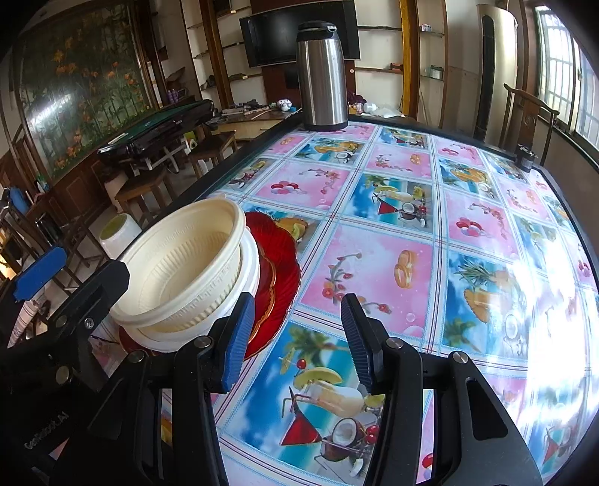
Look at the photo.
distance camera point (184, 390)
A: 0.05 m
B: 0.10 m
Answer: A
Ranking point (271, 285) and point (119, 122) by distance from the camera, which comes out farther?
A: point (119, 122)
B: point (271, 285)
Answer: A
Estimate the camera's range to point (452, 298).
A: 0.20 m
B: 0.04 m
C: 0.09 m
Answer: A
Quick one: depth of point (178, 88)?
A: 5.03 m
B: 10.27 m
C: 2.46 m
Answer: C
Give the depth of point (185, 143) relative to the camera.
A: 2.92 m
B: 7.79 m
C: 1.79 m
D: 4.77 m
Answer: C
